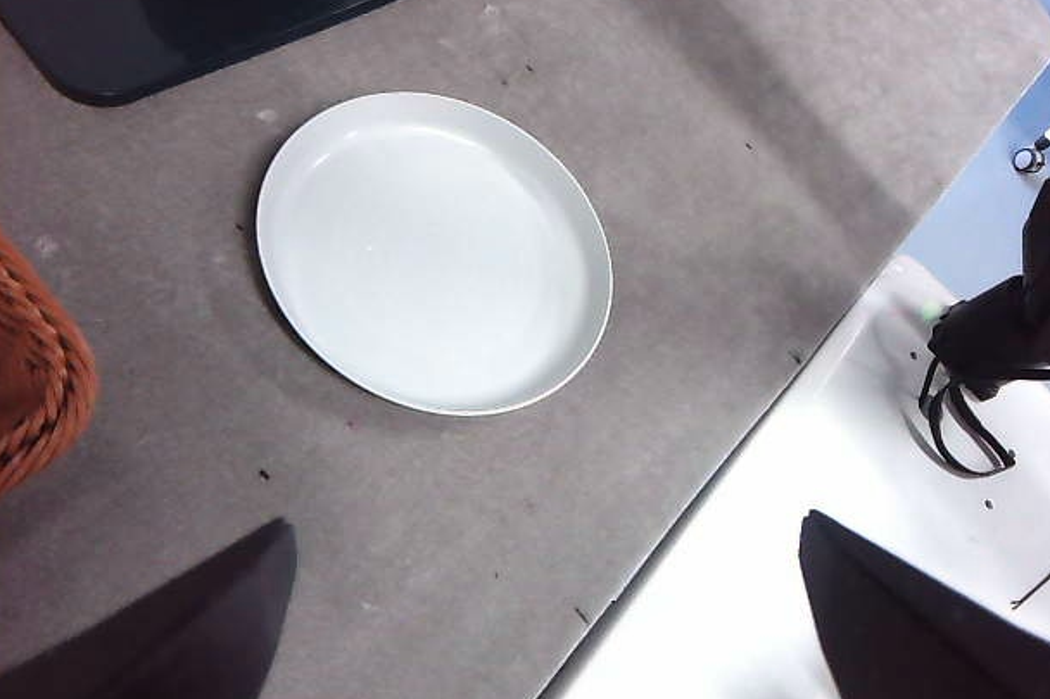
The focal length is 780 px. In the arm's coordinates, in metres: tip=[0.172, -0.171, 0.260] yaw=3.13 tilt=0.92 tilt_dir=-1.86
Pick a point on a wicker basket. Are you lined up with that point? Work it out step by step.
Wicker basket: pixel (40, 368)
Where the gripper would land if it went straight down: (354, 695)
Error right in the picture ≈ -0.125 m
Error up in the picture ≈ 0.093 m
Picture right, in the arm's axes = (cos(yaw), sin(yaw)) = (cos(3.13), sin(3.13)) = (-1.000, 0.012)
Picture up, in the arm's axes = (-sin(yaw), cos(yaw)) = (-0.012, -1.000)
Move = error right · picture right + error up · picture up = -0.125 · (-1.000, 0.012) + 0.093 · (-0.012, -1.000) = (0.124, -0.095) m
New position = tip + move = (0.172, -0.171) + (0.124, -0.095) = (0.296, -0.266) m
Length of the move = √(0.124² + (-0.095)²) = 0.156 m
Lined up (within 0.02 m)? 0.156 ≥ 0.02, so no
